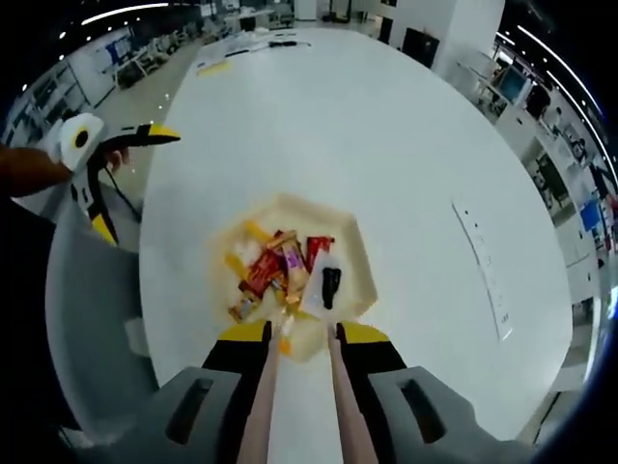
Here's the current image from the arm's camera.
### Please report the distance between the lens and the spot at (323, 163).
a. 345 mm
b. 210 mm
a

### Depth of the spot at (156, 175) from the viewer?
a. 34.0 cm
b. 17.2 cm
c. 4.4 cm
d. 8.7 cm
a

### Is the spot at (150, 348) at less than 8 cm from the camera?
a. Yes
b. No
b

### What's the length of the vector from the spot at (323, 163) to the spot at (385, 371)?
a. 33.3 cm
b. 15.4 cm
a

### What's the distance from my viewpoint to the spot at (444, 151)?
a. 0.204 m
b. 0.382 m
b

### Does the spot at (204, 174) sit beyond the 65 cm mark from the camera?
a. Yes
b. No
b

